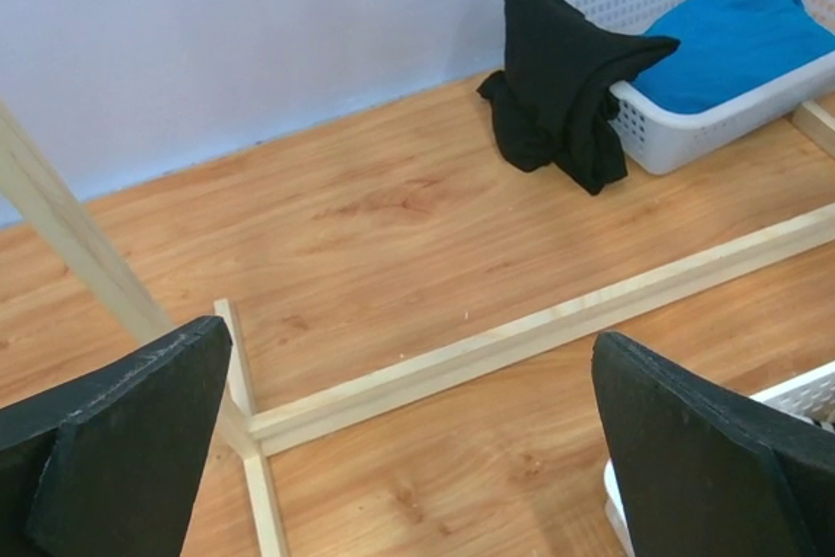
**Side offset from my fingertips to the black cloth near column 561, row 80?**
122 mm to the right

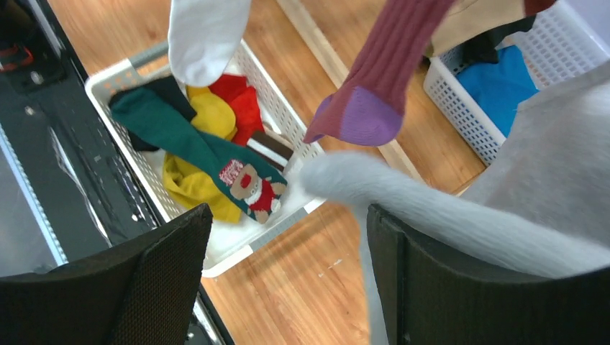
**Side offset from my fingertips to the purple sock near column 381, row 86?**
56 mm to the right

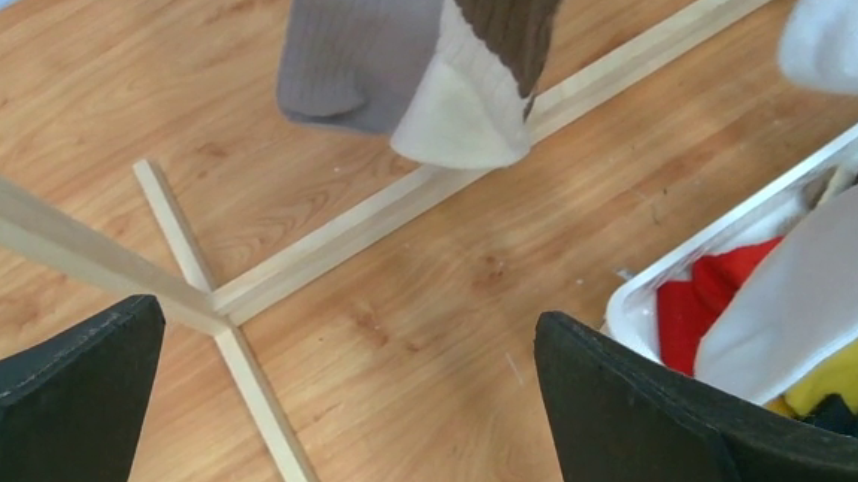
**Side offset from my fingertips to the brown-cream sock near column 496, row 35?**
40 mm to the right

